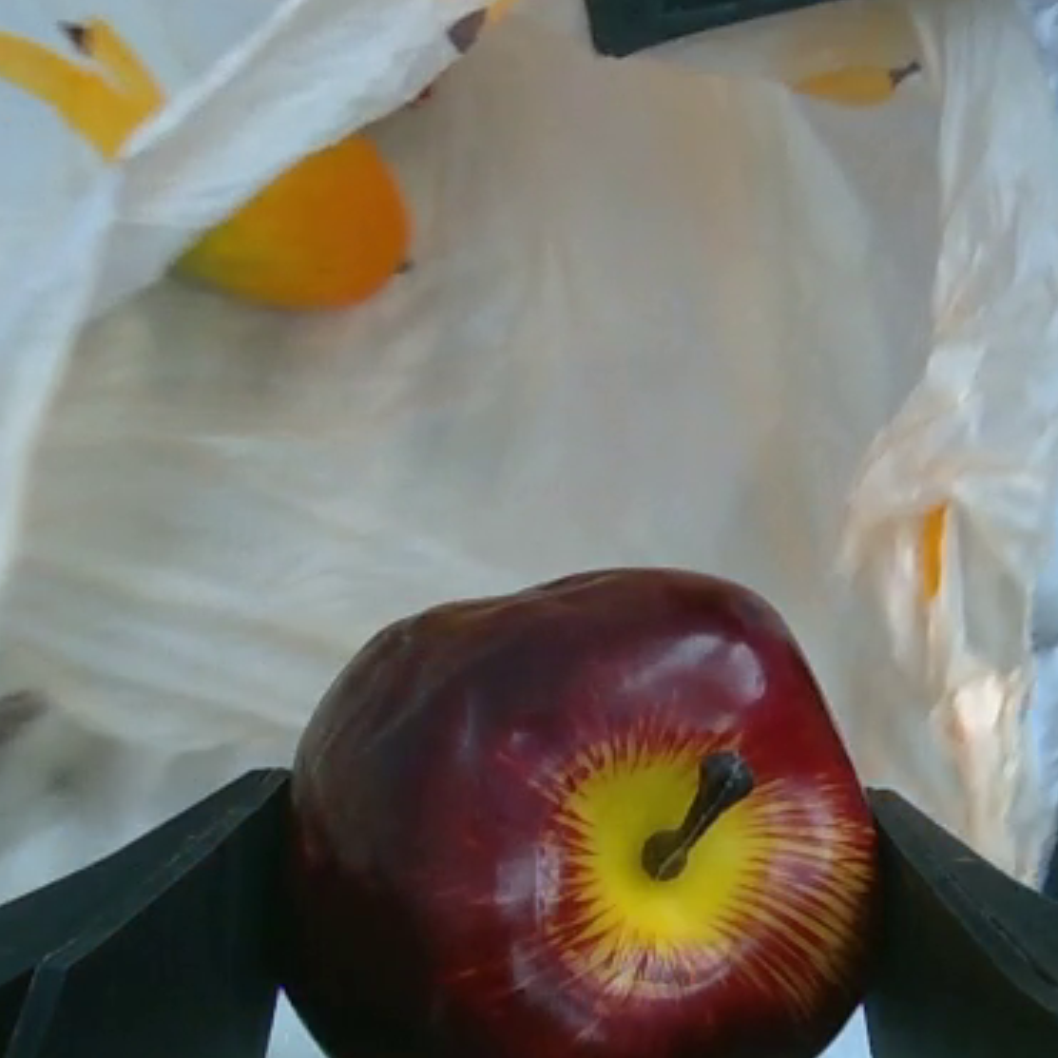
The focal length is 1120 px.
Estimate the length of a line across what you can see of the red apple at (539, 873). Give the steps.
True size ~ 6.6 cm
Edges: (288, 929), (864, 801)
Apparent size = sqrt((864 - 288)**2 + (929 - 801)**2) = 590 px
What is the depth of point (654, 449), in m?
0.360
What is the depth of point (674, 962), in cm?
8.7
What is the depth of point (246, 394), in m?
0.309
